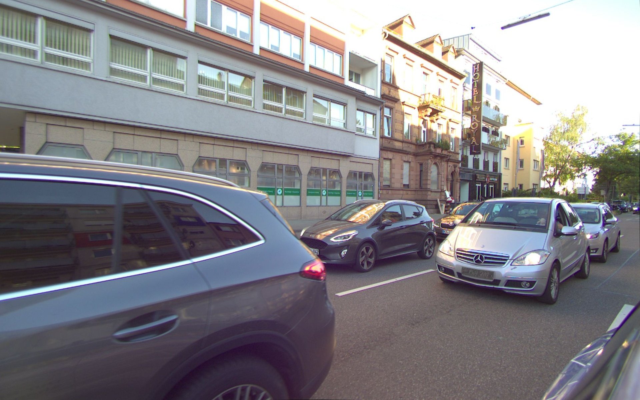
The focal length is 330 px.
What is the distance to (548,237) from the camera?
5.06m

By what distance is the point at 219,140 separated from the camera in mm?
15796

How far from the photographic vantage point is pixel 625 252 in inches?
383

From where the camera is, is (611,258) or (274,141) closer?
(611,258)

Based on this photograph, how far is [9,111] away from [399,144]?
22.4 metres

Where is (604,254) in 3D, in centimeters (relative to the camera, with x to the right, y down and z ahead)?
(723, 141, 828)

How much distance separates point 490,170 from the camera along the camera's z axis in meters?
37.3

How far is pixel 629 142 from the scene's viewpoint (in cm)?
3873

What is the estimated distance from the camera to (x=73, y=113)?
11801mm

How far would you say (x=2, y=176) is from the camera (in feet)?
4.00

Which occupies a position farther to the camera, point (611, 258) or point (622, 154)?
point (622, 154)

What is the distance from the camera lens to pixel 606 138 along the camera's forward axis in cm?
4219

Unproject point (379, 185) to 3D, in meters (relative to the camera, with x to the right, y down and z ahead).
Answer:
(4.66, -0.74, 24.12)

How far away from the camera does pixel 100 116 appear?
485 inches

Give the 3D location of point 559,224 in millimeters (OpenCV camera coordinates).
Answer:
(4378, 486, 5943)

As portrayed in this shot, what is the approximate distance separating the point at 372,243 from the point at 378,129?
17938 mm

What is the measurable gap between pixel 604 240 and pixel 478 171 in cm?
2911

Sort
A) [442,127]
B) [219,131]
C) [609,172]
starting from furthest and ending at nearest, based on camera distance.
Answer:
[609,172], [442,127], [219,131]

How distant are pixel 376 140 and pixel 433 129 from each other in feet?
27.3

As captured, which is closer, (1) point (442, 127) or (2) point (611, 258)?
(2) point (611, 258)

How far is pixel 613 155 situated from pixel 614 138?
12.2 ft

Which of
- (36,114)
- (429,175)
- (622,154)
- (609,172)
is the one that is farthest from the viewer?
(609,172)

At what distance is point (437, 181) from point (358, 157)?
952 centimetres
